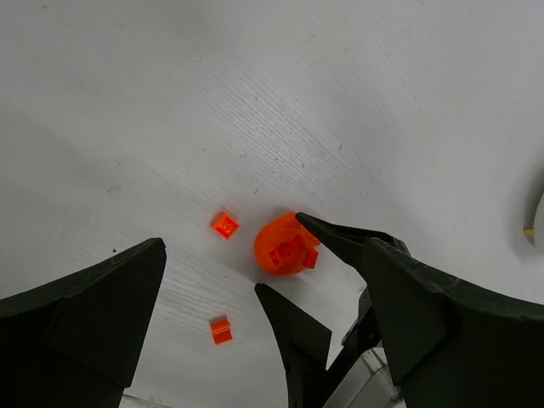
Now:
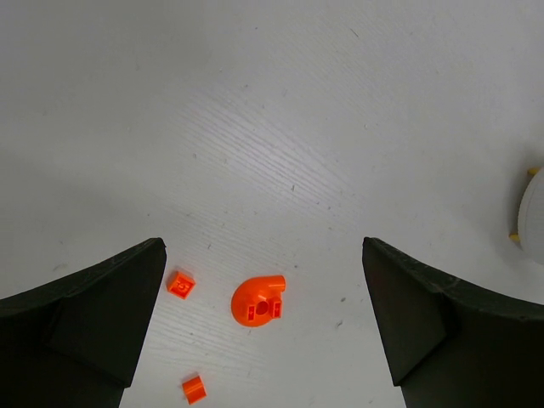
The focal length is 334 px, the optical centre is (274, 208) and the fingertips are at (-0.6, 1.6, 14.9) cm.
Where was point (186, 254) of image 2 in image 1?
[233, 196]
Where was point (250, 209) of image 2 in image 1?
[299, 160]
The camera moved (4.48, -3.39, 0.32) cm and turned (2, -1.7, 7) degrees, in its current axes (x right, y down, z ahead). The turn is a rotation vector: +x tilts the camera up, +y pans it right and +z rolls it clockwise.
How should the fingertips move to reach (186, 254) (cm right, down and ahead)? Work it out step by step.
Same point in image 1: (233, 196)
Lens distortion: small
With the camera's turn undone = (233, 196) rotated by (-2, 1.7, -7) degrees = (243, 212)
Parallax in x = 243 − 186 = 57 px
Pixels from centre = 243 − 274 = -31 px
Depth = (focal length × move right − pixels from centre × move ahead) ÷ parallax = (334 × 4.48 − (-31) × 0.32) ÷ 57 = (1496.32 − (-9.92)) ÷ 57 = 1506.24 ÷ 57 = 26.4 cm
Right of the camera = (x − centre x) × depth ÷ focal length = (186 − 274) × 26.4 ÷ 334 = -7.0 cm
Down from the camera = (y − centre y) × depth ÷ focal length = (254 − 208) × 26.4 ÷ 334 = 3.6 cm
From the fingertips = (right, down, depth) − fingertips = (-7.0, 3.6, 26.4) − (-0.6, 1.6, 14.9) = (-6.4, 2.0, 11.5) cm
Between the fingers? no
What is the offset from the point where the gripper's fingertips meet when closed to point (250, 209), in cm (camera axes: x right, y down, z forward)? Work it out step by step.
Same point in image 1: (299, 160)
Lens distortion: small
With the camera's turn undone = (299, 160) rotated by (-2, 1.7, -7) degrees = (304, 168)
Parallax in x = 304 − 250 = 54 px
Pixels from centre = 304 − 274 = 30 px
Depth = (focal length × move right − pixels from centre × move ahead) ÷ parallax = (334 × 4.48 − 30 × 0.32) ÷ 54 = (1496.32 − 9.6) ÷ 54 = 1486.72 ÷ 54 = 27.5 cm
Right of the camera = (x − centre x) × depth ÷ focal length = (250 − 274) × 27.5 ÷ 334 = -2.0 cm
Down from the camera = (y − centre y) × depth ÷ focal length = (209 − 208) × 27.5 ÷ 334 = 0.1 cm
From the fingertips = (right, down, depth) − fingertips = (-2.0, 0.1, 27.5) − (-0.6, 1.6, 14.9) = (-1.4, -1.5, 12.6) cm
Between the fingers? no
